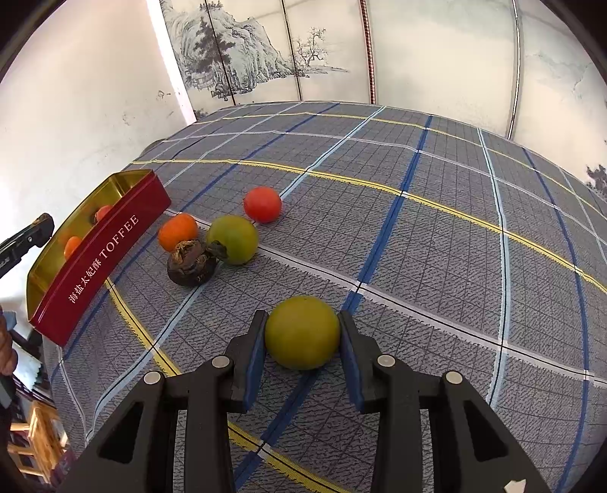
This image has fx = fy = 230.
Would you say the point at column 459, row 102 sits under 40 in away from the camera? Yes
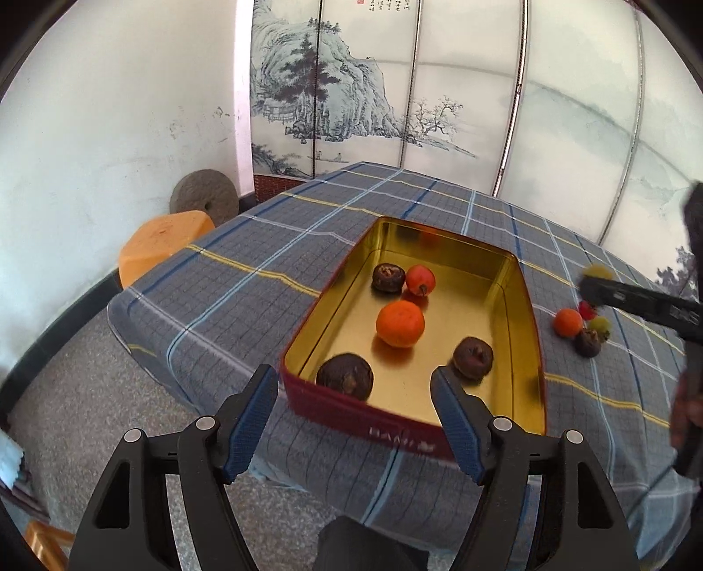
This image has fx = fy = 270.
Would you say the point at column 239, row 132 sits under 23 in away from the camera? No
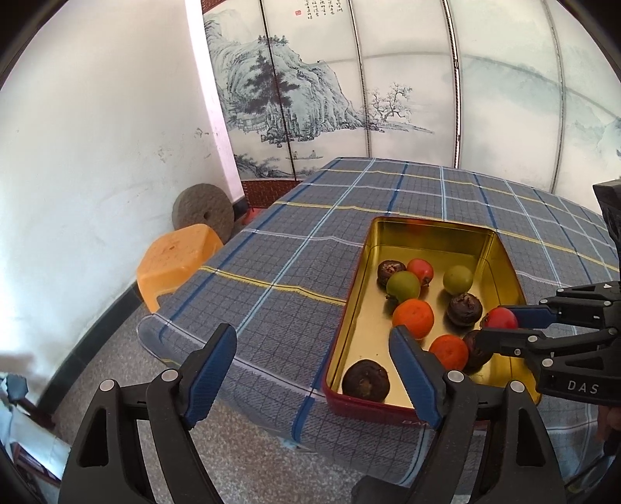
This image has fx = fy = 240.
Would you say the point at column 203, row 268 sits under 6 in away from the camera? No
